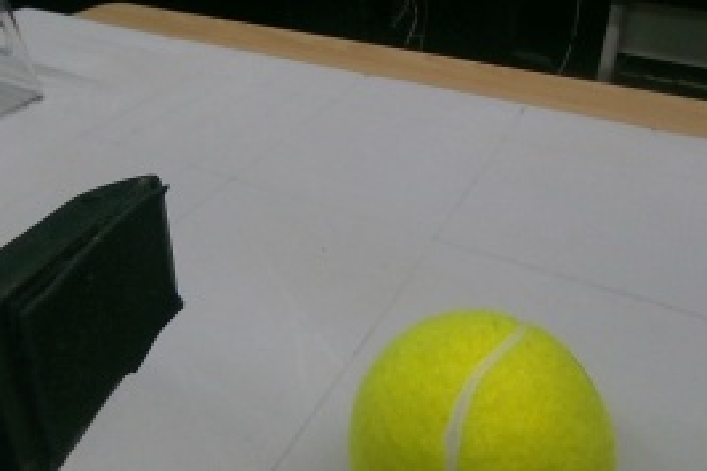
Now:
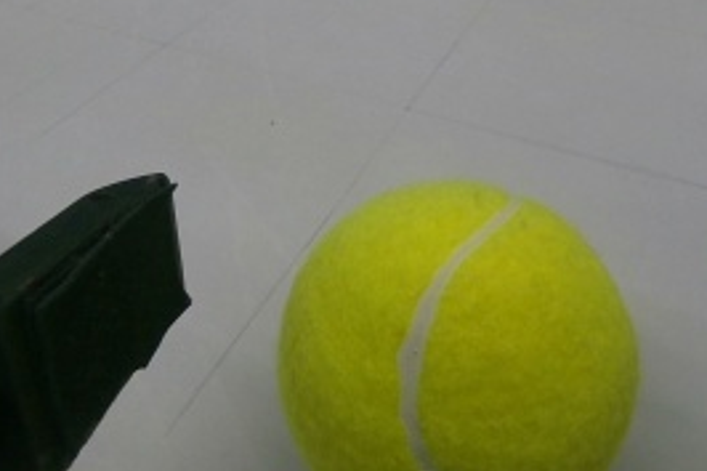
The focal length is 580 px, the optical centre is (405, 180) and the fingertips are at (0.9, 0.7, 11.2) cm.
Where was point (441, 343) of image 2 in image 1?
[473, 426]
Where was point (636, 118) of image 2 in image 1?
[627, 250]
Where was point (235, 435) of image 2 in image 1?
out of view
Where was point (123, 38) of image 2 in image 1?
[197, 172]
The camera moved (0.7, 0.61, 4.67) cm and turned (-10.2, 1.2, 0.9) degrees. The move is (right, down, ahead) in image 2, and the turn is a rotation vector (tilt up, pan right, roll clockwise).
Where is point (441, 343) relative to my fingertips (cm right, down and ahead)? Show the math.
Match in image 1: (473, 426)
Lens distortion: small
Corrected for the turn = (473, 426) rotated by (10.2, -1.2, -0.9) degrees = (460, 310)
Parallax in y = 310 - 343 = -33 px
Pixels from centre = 310 - 180 = 130 px
Depth = (focal length × move down - pixels from centre × move ahead) / parallax = (580 × 0.61 - 130 × 4.67) / (-33) = (353.8 - 607.1) / (-33) = -253.3 / (-33) = 7.7 cm
Right of the camera = (x - centre x) × depth / focal length = (441 - 405) × 7.7 / 580 = 0.5 cm
Down from the camera = (y - centre y) × depth / focal length = (343 - 180) × 7.7 / 580 = 2.2 cm
From the fingertips = (right, down, depth) - fingertips = (0.5, 2.2, 7.7) - (0.9, 0.7, 11.2) = (-0.4, 1.5, -3.5) cm
If I closed now, would that point be between the fingertips? maybe
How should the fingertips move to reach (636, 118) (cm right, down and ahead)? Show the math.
Match in image 1: (627, 250)
Lens distortion: small
Corrected for the turn = (627, 250) rotated by (10.2, -1.2, -0.9) degrees = (612, 143)
Parallax in y = 143 - 118 = 25 px
Pixels from centre = 143 - 180 = -37 px
Depth = (focal length × move down - pixels from centre × move ahead) / parallax = (580 × 0.61 - (-37) × 4.67) / 25 = (353.8 - (-172.79)) / 25 = 526.59 / 25 = 21.1 cm
Right of the camera = (x - centre x) × depth / focal length = (636 - 405) × 21.1 / 580 = 8.4 cm
Down from the camera = (y - centre y) × depth / focal length = (118 - 180) × 21.1 / 580 = -2.3 cm
From the fingertips = (right, down, depth) - fingertips = (8.4, -2.3, 21.1) - (0.9, 0.7, 11.2) = (7.5, -3.0, 9.9) cm
If I closed now, would that point be between the fingertips? no
